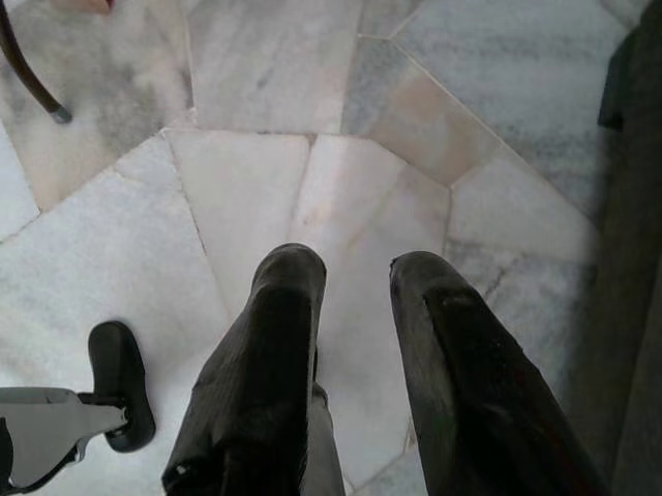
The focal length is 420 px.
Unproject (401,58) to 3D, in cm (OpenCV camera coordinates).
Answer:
(12.3, -30.4, 67.6)

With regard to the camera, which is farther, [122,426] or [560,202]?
[560,202]

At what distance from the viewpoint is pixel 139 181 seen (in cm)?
66.0

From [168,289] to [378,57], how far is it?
500 millimetres

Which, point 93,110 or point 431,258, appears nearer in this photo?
point 431,258

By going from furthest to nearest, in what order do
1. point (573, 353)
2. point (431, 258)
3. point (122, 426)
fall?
1. point (573, 353)
2. point (122, 426)
3. point (431, 258)

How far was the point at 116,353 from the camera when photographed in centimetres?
60.4

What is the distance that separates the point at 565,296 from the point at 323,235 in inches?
15.50

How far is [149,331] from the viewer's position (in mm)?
643

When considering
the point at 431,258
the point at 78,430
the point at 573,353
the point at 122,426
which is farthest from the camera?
the point at 573,353

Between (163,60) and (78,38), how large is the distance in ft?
0.474

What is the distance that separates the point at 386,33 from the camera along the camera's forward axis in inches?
26.74

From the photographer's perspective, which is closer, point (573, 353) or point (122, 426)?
point (122, 426)

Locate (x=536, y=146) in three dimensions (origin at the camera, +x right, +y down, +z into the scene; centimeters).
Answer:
(33.9, -15.9, 66.6)

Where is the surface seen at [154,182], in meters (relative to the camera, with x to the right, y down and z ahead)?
(-0.271, -0.099, 0.660)

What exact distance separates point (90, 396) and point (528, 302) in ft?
2.100

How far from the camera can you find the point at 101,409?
20.91 inches

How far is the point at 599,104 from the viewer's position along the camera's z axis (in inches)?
26.50

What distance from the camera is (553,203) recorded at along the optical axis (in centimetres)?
66.0

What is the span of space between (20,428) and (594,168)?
32.34 inches

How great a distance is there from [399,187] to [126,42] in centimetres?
50.2

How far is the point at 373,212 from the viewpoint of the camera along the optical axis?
657mm

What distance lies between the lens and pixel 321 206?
25.87 inches
